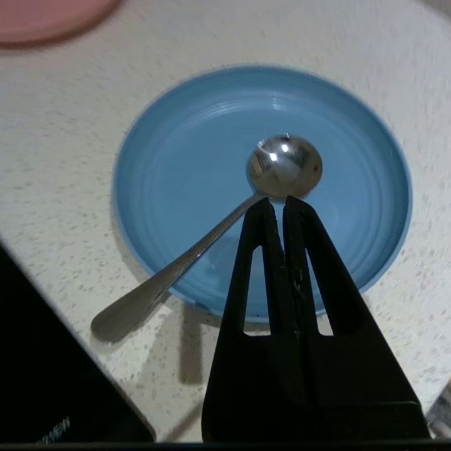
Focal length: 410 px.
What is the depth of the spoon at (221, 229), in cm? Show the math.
Real size ~ 18.5 cm
Edge pixels: (110, 341), (308, 142)
Apparent size = sqrt((308 - 110)**2 + (341 - 142)**2) = 281 px
Distance from the camera = focal length * real size / apparent size = 410 * 18.5 / 281 = 27.0 cm
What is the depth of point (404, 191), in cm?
27.0
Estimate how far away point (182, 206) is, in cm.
28.0
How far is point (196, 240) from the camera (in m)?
0.269
